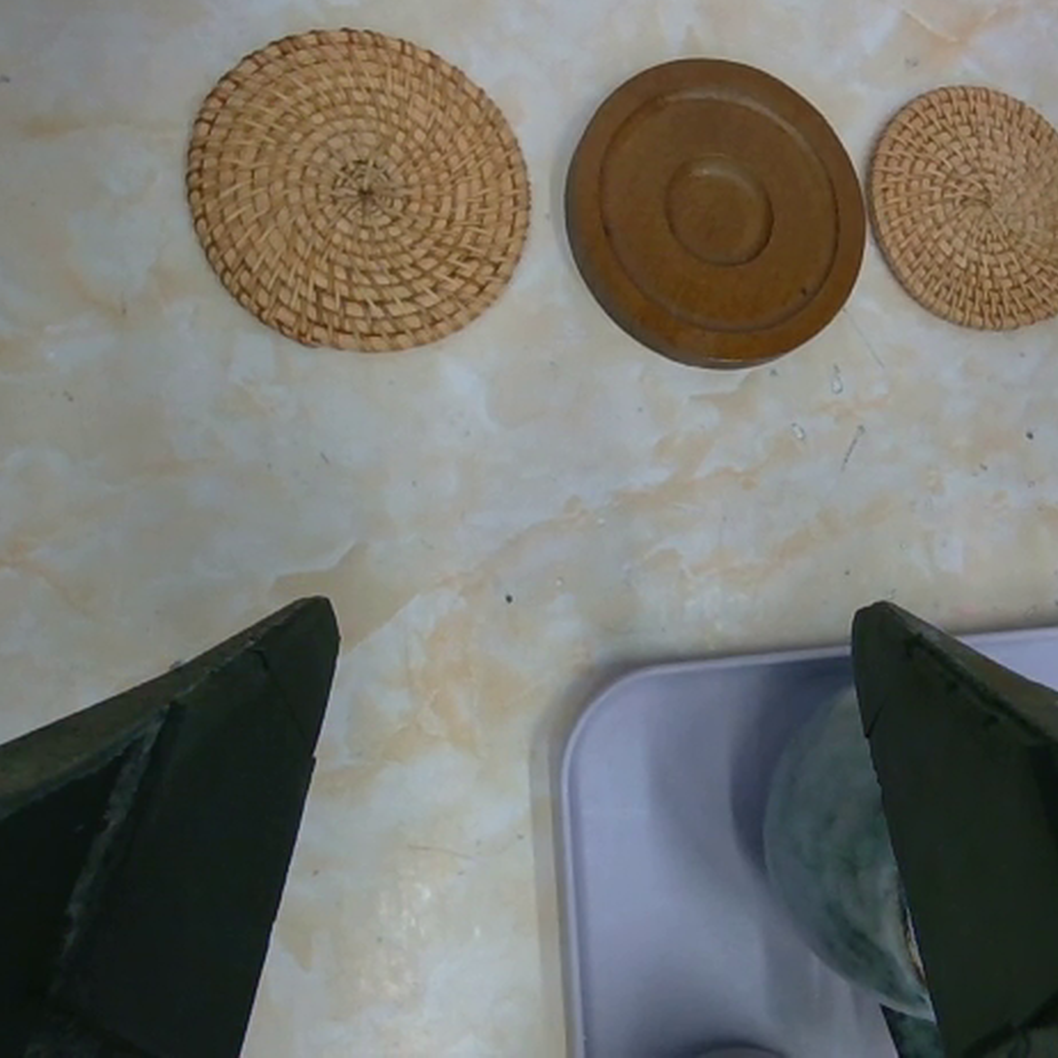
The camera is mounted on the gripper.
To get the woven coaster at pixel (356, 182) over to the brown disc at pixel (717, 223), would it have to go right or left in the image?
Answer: right
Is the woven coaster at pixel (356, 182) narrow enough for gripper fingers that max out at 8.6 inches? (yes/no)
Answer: yes
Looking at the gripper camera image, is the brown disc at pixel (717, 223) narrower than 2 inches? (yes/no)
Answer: no
